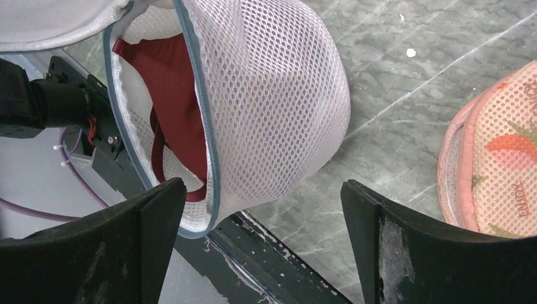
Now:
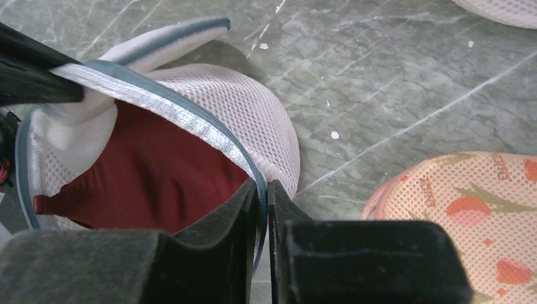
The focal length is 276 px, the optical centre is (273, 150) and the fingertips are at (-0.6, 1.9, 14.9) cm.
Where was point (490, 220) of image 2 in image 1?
out of view
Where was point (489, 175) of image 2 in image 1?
out of view
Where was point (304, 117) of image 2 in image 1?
[374, 37]
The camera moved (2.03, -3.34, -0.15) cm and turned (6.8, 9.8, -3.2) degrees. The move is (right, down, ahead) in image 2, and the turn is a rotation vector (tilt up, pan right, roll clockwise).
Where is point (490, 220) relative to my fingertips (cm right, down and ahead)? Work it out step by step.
In image 1: out of view, so can't triangulate
Depth by eye ≈ 19.4 cm
Right of the camera ≈ 15.5 cm
Down from the camera ≈ 5.0 cm
From the fingertips = (right, down, depth) - fingertips = (15.5, 5.0, 19.4) - (-0.6, 1.9, 14.9) = (16.1, 3.1, 4.5) cm
Between the fingers? no
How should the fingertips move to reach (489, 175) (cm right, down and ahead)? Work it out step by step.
In image 1: out of view, so can't triangulate
Depth by eye ≈ 19.2 cm
Right of the camera ≈ 15.3 cm
Down from the camera ≈ 1.8 cm
From the fingertips = (right, down, depth) - fingertips = (15.3, 1.8, 19.2) - (-0.6, 1.9, 14.9) = (15.9, -0.1, 4.3) cm
Between the fingers? no
